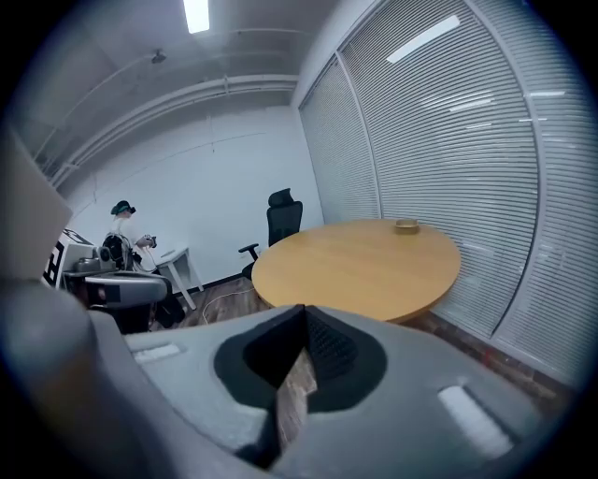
1. 40 centimeters — is the point at column 365, row 133 closer than that to the camera?
a: Yes
b: No
b: No
2. 70 centimeters — is the point at column 337, row 123 closer than that to the camera?
a: Yes
b: No
b: No
3. 300 centimeters — is the point at column 181, row 296 closer than that to the camera?
a: No
b: Yes
b: Yes
